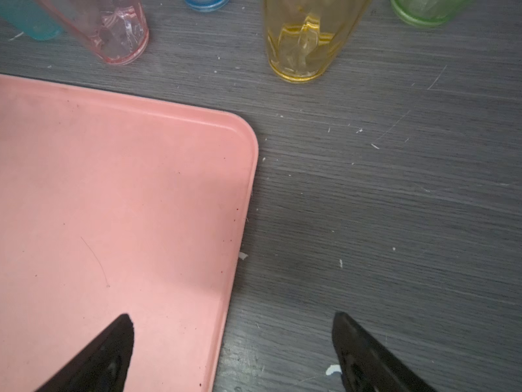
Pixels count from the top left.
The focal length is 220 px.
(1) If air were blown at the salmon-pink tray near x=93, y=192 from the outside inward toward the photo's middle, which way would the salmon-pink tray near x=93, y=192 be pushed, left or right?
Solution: right
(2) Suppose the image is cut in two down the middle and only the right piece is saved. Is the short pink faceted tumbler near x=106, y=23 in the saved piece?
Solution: no
